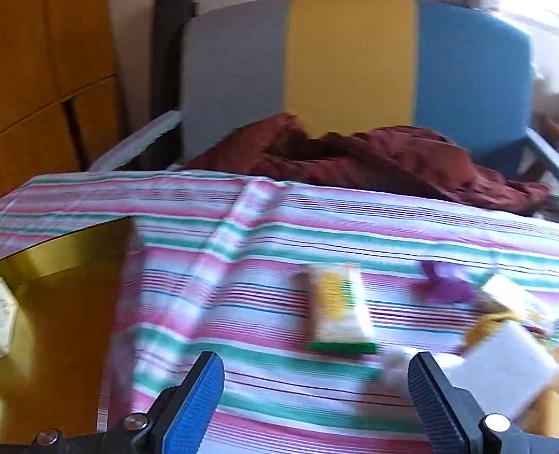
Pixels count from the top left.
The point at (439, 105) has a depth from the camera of 82.6 cm.
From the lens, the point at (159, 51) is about 106.6 cm away.
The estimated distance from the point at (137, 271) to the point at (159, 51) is 107.2 cm.
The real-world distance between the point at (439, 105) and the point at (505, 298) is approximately 73.8 cm.
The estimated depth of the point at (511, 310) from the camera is 25.7 cm.
